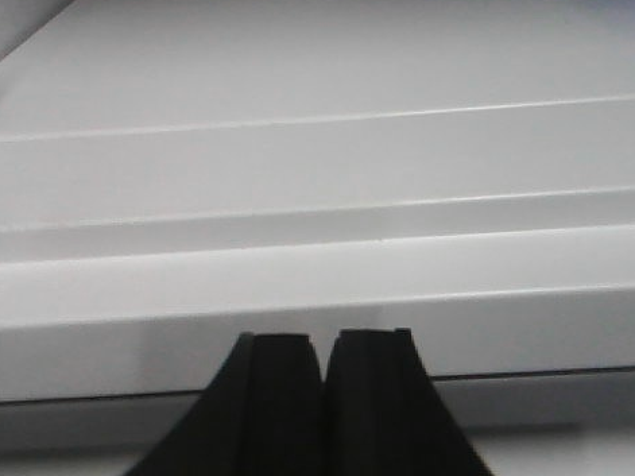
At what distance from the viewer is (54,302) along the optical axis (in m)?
0.164

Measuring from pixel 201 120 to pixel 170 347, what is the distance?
0.303 feet

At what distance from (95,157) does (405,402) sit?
148 millimetres

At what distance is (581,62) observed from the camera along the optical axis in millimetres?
243

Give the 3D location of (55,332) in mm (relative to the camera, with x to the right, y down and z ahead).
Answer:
(-62, 22, 159)

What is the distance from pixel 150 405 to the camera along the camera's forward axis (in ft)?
0.569

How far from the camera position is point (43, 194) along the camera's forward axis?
0.190 metres

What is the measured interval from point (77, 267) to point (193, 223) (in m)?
0.032

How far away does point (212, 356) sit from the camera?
6.41 inches

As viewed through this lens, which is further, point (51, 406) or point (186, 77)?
point (186, 77)

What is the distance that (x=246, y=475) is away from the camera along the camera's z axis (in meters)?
0.079

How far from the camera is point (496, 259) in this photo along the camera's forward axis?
16.3 cm

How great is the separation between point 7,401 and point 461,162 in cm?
13.5

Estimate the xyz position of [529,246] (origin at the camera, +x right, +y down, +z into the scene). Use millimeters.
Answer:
(53, 2, 167)

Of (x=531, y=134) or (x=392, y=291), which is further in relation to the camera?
(x=531, y=134)

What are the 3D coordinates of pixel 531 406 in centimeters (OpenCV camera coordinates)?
(5.5, 4.3, 17.2)

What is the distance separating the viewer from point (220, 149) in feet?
0.676

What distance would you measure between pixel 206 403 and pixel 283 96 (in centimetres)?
16.3

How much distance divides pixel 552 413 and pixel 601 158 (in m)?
0.070

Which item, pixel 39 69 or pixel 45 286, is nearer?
pixel 45 286

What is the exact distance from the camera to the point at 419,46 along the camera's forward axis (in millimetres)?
273

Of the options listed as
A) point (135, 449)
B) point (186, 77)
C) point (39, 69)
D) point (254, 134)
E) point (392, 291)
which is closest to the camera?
point (392, 291)

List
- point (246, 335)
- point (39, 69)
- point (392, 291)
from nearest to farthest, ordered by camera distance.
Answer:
point (246, 335), point (392, 291), point (39, 69)
